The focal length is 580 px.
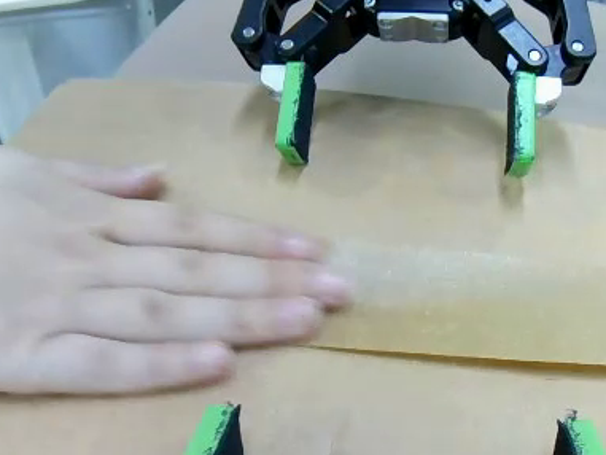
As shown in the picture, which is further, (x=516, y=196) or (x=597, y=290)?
(x=516, y=196)

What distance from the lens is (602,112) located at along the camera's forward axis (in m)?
0.464

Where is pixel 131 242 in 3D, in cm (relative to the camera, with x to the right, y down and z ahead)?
(-5.8, 0.4, 19.0)

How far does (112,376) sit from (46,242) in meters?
0.047

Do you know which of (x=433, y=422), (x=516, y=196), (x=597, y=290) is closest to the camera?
(x=433, y=422)

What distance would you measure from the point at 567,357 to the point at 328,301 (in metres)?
0.080

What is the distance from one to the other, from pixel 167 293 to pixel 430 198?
0.356 ft

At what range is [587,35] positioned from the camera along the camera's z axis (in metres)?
0.209

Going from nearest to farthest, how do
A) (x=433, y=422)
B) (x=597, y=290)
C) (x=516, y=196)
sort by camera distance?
(x=433, y=422)
(x=597, y=290)
(x=516, y=196)

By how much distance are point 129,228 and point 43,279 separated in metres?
0.035

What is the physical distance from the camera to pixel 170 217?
198 millimetres

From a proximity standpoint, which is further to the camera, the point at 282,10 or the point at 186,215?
the point at 282,10

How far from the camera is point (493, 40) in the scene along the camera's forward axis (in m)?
0.223

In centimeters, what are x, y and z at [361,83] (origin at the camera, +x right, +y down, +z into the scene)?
(5.0, -12.7, 49.7)

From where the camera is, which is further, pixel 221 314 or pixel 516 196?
pixel 516 196

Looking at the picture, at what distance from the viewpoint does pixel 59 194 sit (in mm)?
183

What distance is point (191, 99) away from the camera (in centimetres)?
28.8

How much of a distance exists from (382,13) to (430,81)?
0.284 meters

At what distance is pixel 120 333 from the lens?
171mm

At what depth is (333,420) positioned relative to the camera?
6.24 inches

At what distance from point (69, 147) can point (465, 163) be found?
0.185 metres

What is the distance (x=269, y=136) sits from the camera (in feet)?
0.856

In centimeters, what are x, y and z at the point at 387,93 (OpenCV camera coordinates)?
(7.1, -11.6, 48.5)
